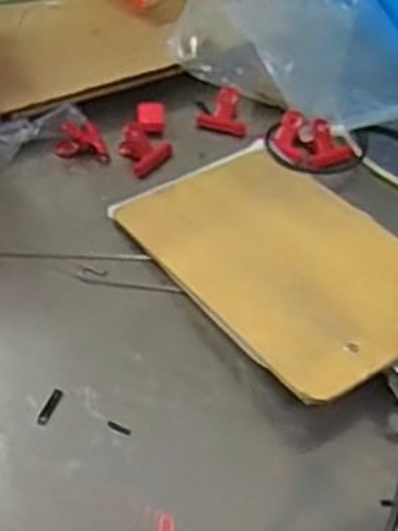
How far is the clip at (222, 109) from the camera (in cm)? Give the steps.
Edge pixels: (224, 86), (224, 134)
True span ≈ 3.8 cm
Span in the image = 134 - 86 = 48 px
Focal length ≈ 850 px
Distance from the camera = focal length × true span / span in the image = 850 × 3.8 / 48 = 67.3 cm
